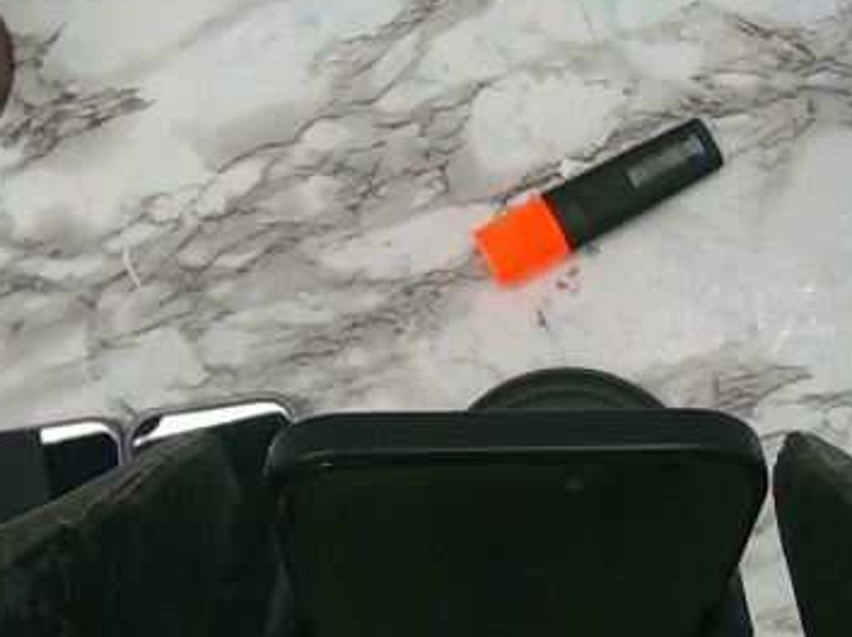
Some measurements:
Were the dark phone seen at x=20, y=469 moved across to the gripper's other side, would it appear left of the gripper in the image?
no
Does moving the dark phone to the image centre require decreasing its x-coordinate?
no
